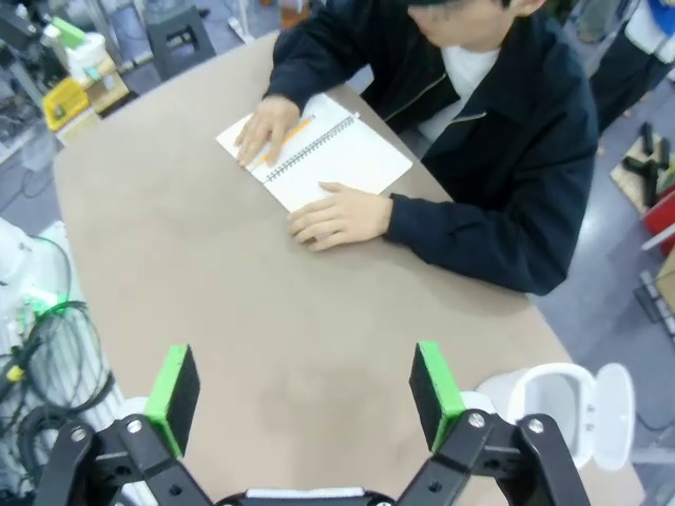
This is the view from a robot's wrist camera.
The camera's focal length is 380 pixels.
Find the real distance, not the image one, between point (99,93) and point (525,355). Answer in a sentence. The direct distance between point (99,93) and point (525,355) works out to 80.5 inches.
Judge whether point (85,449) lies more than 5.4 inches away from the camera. Nope.
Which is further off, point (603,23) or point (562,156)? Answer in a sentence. Between point (562,156) and point (603,23), the one that lies farther from the camera is point (603,23).
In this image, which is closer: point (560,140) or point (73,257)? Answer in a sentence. Of point (560,140) and point (73,257), the lower depth value goes to point (560,140).
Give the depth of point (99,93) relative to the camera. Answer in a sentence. The distance between the lens and point (99,93) is 60.0 inches.
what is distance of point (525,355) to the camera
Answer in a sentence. Point (525,355) appears at a camera distance of 20.1 inches.
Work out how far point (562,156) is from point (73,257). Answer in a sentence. From point (562,156) to point (73,257) it is 31.0 inches.
